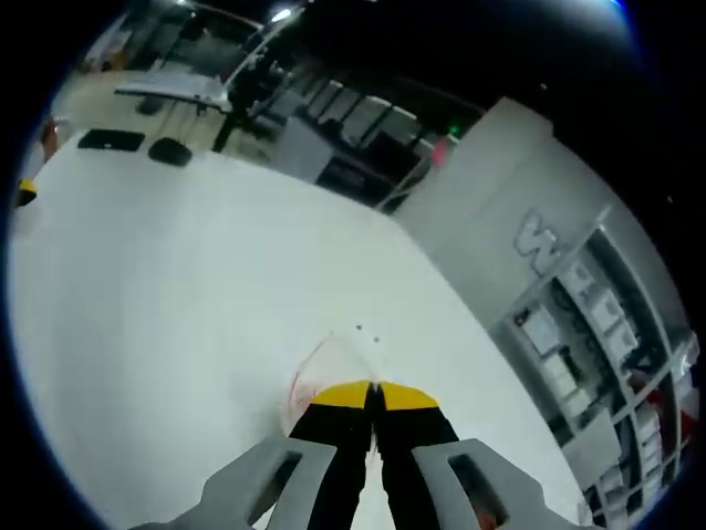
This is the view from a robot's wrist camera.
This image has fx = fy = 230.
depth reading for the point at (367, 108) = 138 in.
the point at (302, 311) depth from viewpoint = 12 in.
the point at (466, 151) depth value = 86 in.
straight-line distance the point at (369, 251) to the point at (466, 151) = 93 in.
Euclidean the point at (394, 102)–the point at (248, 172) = 150 in.
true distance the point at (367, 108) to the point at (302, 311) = 169 in.
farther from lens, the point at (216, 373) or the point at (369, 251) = The point at (369, 251).
